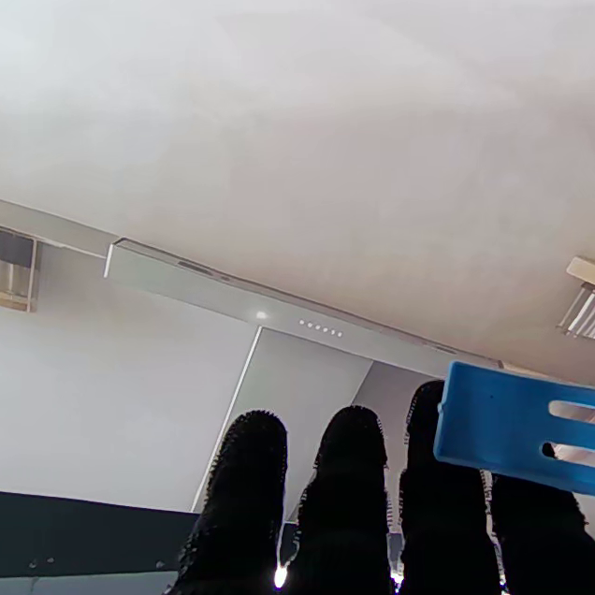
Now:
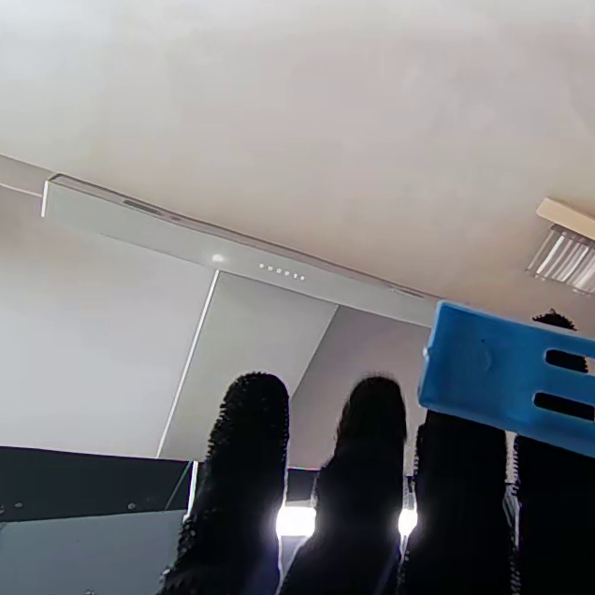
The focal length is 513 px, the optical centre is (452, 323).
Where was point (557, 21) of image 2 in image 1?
[582, 94]
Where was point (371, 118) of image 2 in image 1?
[408, 185]
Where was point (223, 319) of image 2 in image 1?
[262, 374]
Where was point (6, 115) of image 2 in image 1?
[81, 187]
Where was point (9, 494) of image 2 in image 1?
[44, 548]
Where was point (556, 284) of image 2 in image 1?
[588, 341]
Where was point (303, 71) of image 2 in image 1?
[347, 144]
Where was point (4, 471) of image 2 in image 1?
[41, 525]
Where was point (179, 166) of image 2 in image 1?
[230, 230]
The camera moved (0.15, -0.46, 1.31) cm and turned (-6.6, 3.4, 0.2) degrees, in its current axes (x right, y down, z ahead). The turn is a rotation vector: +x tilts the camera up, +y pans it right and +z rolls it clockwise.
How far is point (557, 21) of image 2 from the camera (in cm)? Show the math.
Same point in image 1: (582, 94)
Lens distortion: small
Corrected for the turn = (582, 94) rotated by (6.6, -3.4, -0.2) degrees = (556, 22)
Parallax in x = 556 - 557 = -1 px, too small to triangulate
Depth ≈ 57.1 cm
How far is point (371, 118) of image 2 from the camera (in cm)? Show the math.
Same point in image 1: (408, 185)
Lens distortion: small
Corrected for the turn = (408, 185) rotated by (6.6, -3.4, -0.2) degrees = (374, 118)
Parallax in x = 374 - 371 = 3 px, too small to triangulate
Depth ≈ 59.1 cm
